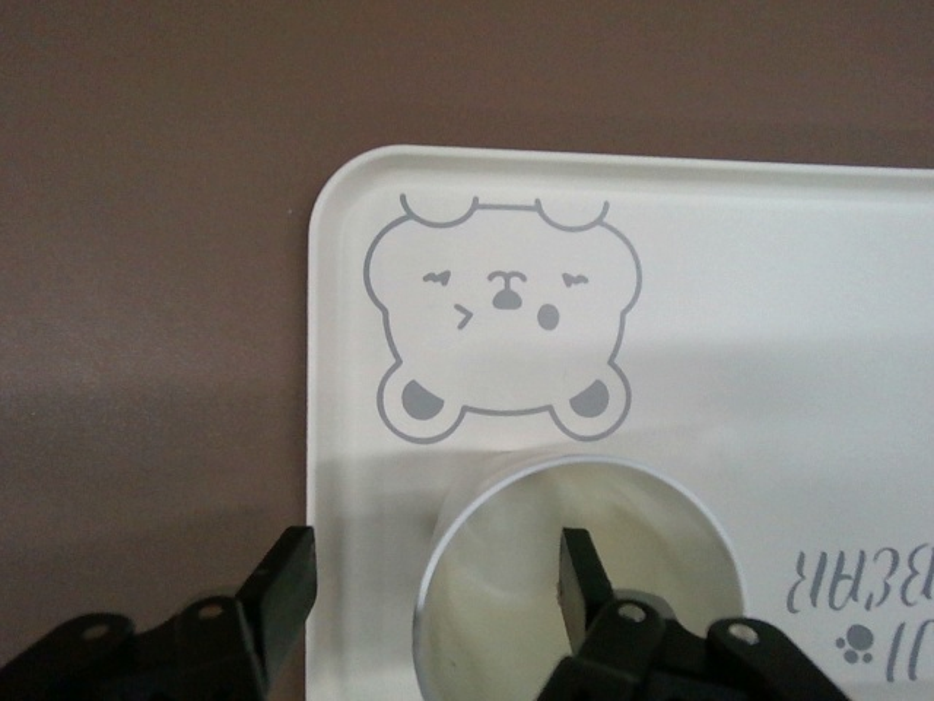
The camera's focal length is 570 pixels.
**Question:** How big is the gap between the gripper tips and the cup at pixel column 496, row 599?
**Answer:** ~4.6 centimetres.

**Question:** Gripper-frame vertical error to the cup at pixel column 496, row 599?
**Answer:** Down 2.6 centimetres.

